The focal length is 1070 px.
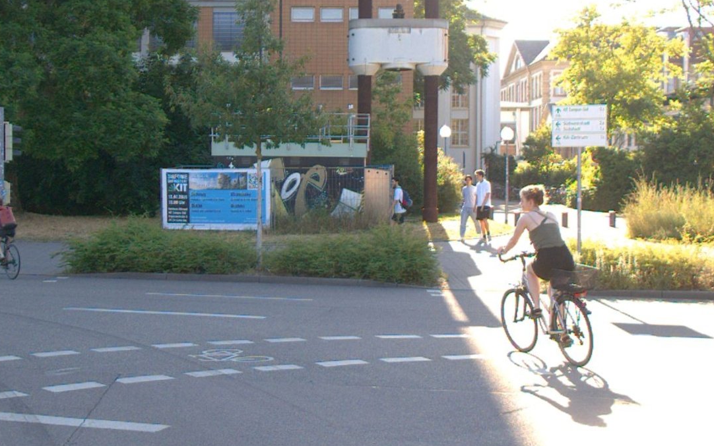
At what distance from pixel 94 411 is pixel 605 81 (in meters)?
50.4

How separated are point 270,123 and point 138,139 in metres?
13.4

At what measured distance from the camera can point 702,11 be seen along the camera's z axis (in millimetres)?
55288

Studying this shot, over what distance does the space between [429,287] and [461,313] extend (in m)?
4.28

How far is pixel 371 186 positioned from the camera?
32.9m

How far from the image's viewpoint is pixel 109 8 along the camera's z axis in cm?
3348

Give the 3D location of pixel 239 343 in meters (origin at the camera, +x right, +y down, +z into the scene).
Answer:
(-1.32, 1.29, 11.88)

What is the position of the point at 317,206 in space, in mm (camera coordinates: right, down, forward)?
(-1173, -451, 31714)

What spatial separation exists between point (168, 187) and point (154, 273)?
10397 mm

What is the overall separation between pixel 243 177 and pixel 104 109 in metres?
5.37

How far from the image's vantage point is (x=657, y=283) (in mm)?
20286

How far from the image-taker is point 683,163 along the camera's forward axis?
51.4 m

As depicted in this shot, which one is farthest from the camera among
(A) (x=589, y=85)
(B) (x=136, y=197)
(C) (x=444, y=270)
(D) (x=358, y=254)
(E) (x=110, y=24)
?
(A) (x=589, y=85)

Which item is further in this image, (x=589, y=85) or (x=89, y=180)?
(x=589, y=85)

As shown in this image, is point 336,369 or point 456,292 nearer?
point 336,369

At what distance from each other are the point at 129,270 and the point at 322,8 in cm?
3907

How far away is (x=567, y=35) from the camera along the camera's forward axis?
59.2m

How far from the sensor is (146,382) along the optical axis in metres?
9.12

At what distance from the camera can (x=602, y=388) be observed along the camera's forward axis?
944 cm

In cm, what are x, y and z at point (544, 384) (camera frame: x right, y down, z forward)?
(162, 134, 951)

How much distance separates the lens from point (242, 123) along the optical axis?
21.7 meters

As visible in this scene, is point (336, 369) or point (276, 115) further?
point (276, 115)

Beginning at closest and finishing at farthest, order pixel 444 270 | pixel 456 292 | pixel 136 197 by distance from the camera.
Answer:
pixel 456 292 < pixel 444 270 < pixel 136 197
